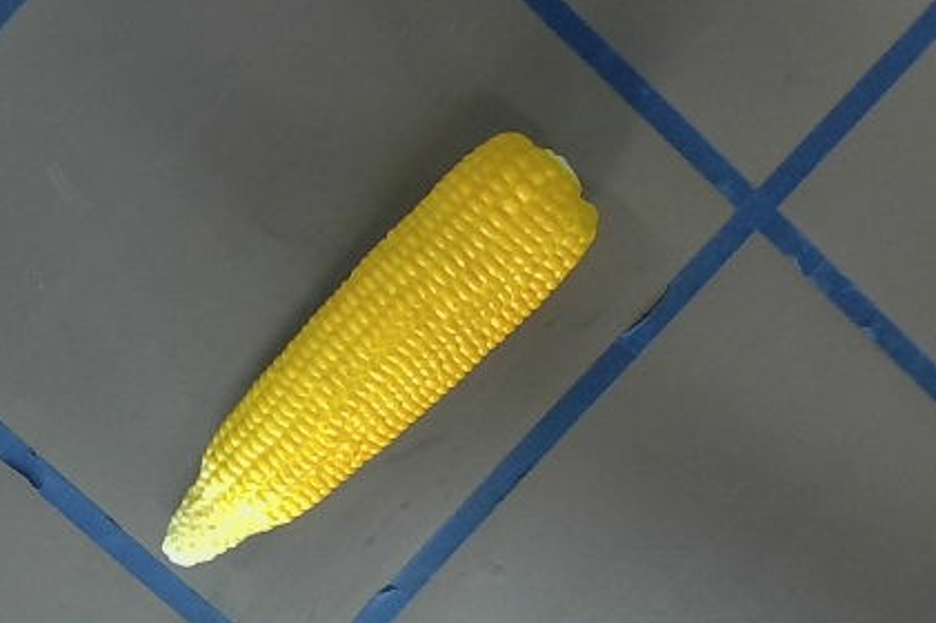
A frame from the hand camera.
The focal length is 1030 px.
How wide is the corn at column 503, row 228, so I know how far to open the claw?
4.8 centimeters, roughly.
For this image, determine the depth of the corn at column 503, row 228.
Approximately 31.7 centimeters.
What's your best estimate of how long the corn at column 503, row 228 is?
Probably 18.3 centimeters.
